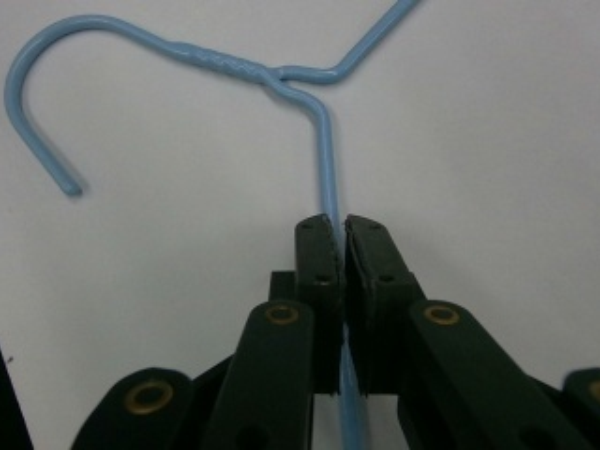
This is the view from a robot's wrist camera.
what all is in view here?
A blue wire hanger on a pale surface, plus the gripper's black jaws and linkages.
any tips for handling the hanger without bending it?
Grip the wire with light force and move it slowly, since thin wire can bend or twist in the jaws.
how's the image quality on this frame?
It's a bit dim and slightly soft, but the main shapes are still easy to make out.
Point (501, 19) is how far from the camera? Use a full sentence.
From the lens, point (501, 19) is about 0.127 meters away.
